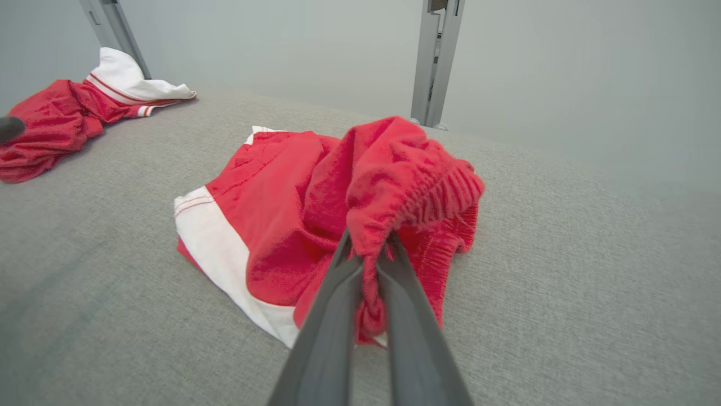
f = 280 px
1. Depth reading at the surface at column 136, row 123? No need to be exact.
roughly 40 centimeters
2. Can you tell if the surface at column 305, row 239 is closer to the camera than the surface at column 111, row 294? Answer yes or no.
yes
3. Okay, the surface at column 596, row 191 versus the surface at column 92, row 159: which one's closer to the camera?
the surface at column 596, row 191
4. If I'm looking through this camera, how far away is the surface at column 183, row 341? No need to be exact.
roughly 18 centimeters
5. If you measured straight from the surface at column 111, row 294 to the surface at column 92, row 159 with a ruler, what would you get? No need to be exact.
roughly 23 centimeters
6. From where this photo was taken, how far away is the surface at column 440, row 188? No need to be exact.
roughly 9 centimeters
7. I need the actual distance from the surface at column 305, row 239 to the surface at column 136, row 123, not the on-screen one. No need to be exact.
roughly 41 centimeters
